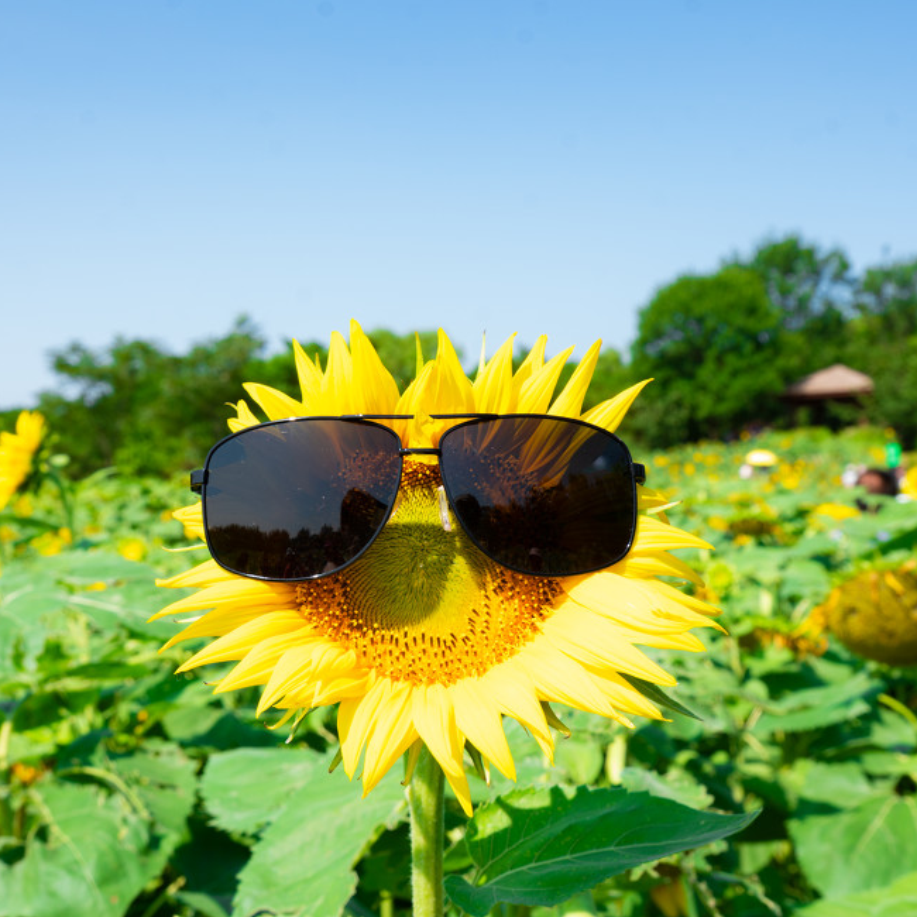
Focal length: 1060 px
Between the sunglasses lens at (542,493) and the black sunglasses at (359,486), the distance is six centimetres.
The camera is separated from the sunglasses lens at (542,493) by thirty-four centimetres.
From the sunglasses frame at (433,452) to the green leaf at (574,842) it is thirteen centimetres.
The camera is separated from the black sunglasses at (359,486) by thirty-four centimetres.
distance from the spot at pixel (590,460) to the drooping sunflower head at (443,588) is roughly six centimetres
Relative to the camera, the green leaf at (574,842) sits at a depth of thirty-two centimetres.
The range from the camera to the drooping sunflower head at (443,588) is thirty-five centimetres.
